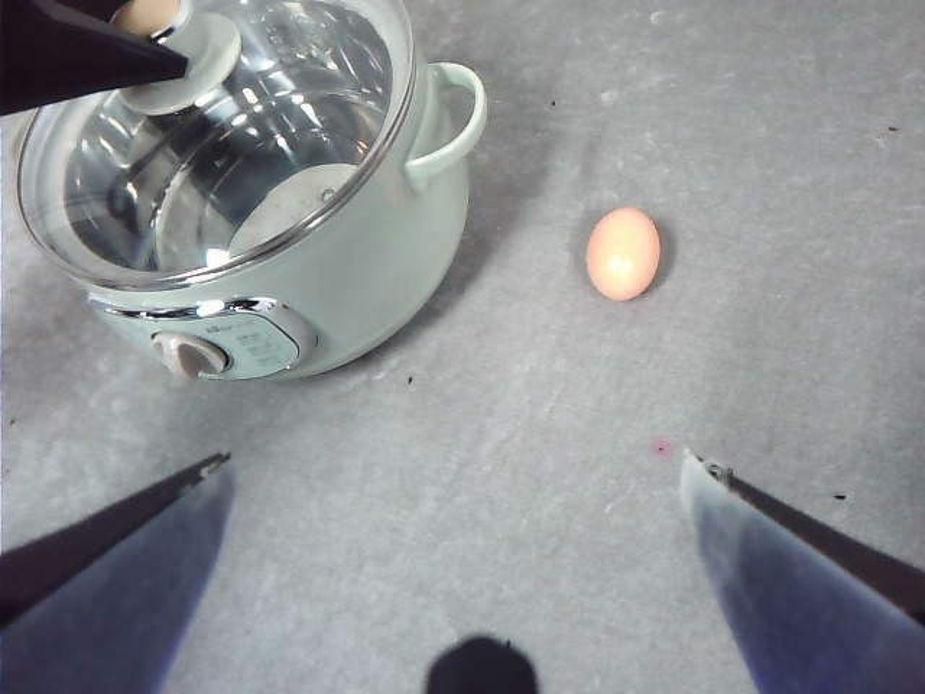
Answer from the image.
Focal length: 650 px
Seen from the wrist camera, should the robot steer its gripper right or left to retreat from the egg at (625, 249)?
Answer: Left
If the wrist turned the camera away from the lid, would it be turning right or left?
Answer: Right
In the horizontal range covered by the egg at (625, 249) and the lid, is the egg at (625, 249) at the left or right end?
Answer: Right
